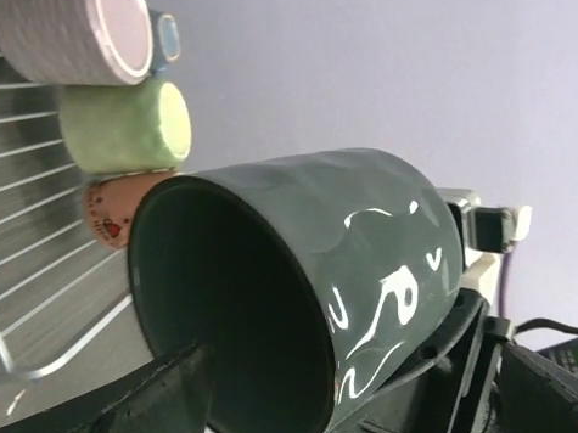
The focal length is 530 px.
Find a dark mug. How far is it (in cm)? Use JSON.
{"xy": [297, 262], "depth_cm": 13.2}
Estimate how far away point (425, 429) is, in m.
0.233
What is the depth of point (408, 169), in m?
0.193
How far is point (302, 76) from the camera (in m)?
0.641
